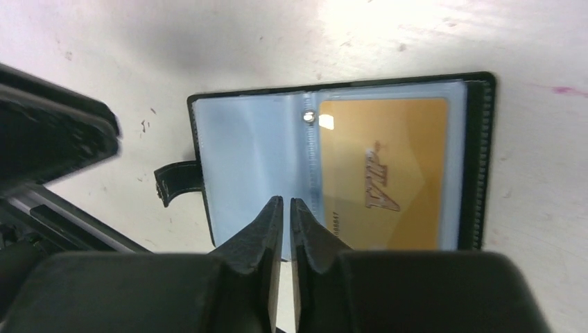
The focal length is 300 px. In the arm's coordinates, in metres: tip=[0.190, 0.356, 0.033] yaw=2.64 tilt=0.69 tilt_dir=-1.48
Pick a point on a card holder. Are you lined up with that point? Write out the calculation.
Card holder: at (286, 143)
Where the gripper would land if lowered vertically: (285, 202)
Gap right in the picture: about -0.006 m
Gap up in the picture: about 0.026 m
Picture right, in the arm's axes = (cos(yaw), sin(yaw)) = (cos(2.64), sin(2.64)) = (-0.877, 0.481)
Picture up, in the arm's axes = (-sin(yaw), cos(yaw)) = (-0.481, -0.877)
Move = gap right * picture right + gap up * picture up = -0.006 * (-0.877, 0.481) + 0.026 * (-0.481, -0.877) = (-0.007, -0.026) m
Goal = tip + move = (0.190, 0.356) + (-0.007, -0.026) = (0.183, 0.330) m
Length of the move = sqrt((-0.007)^2 + (-0.026)^2) = 0.027 m
Lined up (within 0.02 m)? 0.027 >= 0.02, so no
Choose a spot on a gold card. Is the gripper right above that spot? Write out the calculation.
Gold card: at (383, 135)
Where the gripper would land if lowered vertically: (285, 202)
Gap right in the picture: about 0.042 m
Gap up in the picture: about 0.036 m
Picture right, in the arm's axes = (cos(yaw), sin(yaw)) = (cos(2.64), sin(2.64)) = (-0.877, 0.481)
Picture up, in the arm's axes = (-sin(yaw), cos(yaw)) = (-0.481, -0.877)
Move = gap right * picture right + gap up * picture up = 0.042 * (-0.877, 0.481) + 0.036 * (-0.481, -0.877) = (-0.054, -0.011) m
Goal = tip + move = (0.190, 0.356) + (-0.054, -0.011) = (0.136, 0.345) m
Length of the move = sqrt((-0.054)^2 + (-0.011)^2) = 0.055 m
Lined up (within 0.02 m)? 0.055 >= 0.02, so no
